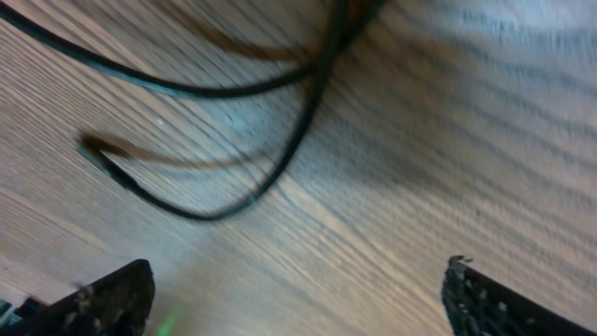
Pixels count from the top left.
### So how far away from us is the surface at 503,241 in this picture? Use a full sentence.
The range from the camera to the surface at 503,241 is 13.7 cm.

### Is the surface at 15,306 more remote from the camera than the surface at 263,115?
yes

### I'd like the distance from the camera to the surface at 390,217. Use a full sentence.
The photo places the surface at 390,217 at a depth of 14.5 cm.

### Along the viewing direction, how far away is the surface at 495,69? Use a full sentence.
Judging by eye, the surface at 495,69 is 9.8 cm from the camera.

